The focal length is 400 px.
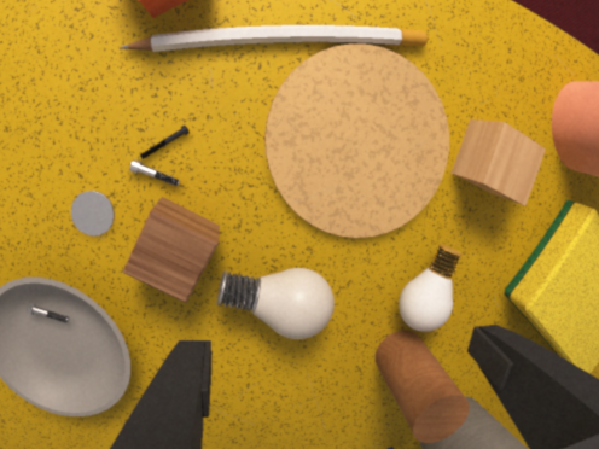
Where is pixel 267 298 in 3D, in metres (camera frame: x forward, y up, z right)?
(0.174, -0.032, -0.014)

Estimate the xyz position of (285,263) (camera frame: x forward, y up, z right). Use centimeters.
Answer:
(20.0, -1.9, -0.7)

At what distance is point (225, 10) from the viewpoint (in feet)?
0.537

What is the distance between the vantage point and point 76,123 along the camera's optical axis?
0.164 meters

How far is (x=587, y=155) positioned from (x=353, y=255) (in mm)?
145

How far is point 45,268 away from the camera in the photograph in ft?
0.588

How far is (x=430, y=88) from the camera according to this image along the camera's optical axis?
185mm

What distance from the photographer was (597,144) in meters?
0.173

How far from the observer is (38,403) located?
7.07 inches

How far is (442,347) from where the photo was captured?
231 mm

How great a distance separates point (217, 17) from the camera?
164 mm
